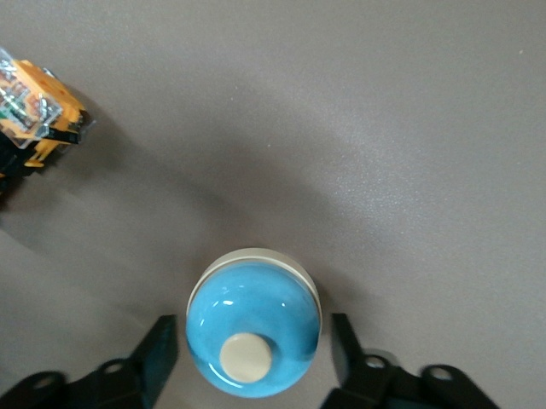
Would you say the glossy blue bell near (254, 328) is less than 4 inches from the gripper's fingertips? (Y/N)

Y.

